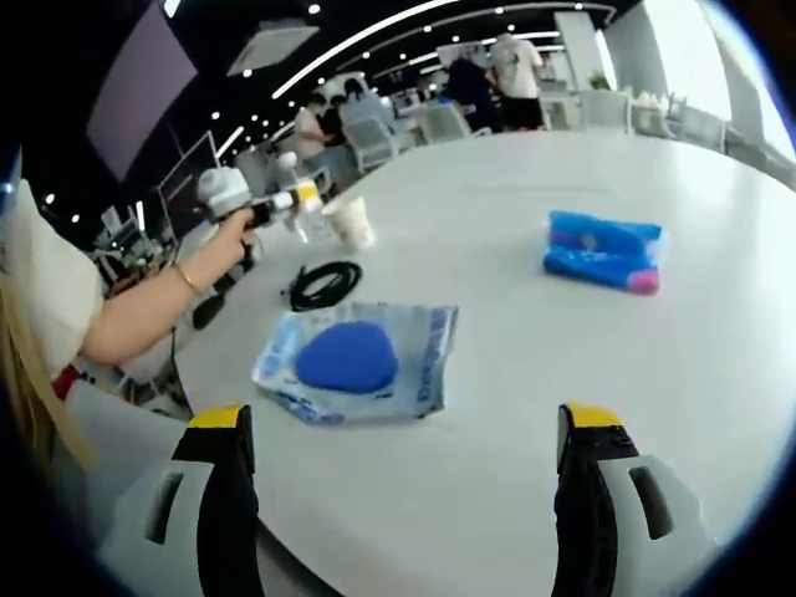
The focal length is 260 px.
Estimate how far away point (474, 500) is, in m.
0.119
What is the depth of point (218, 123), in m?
3.057
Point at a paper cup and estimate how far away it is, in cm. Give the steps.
Pixel: (346, 214)
Opposite edges: (333, 229), (367, 218)
Span in pixels = √((367 - 333)² + (229 - 218)²) = 36 px
Physical span ≈ 5.4 cm
Distance from the camera = focal length · physical span / span in pixels = 260 · 5.4 / 36 = 39.0 cm
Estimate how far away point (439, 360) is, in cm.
18.3
